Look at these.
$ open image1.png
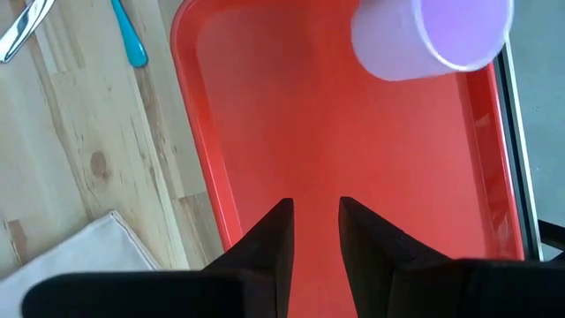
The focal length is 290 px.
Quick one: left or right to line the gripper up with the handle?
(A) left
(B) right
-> A
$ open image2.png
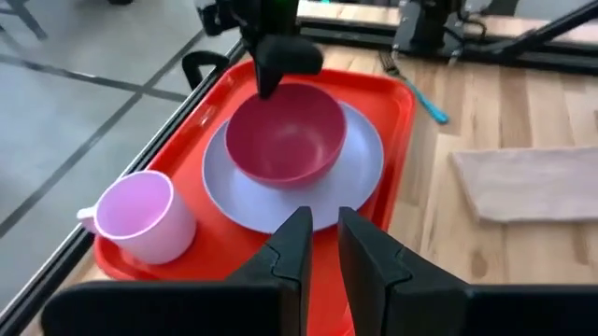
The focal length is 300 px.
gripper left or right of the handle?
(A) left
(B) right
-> B
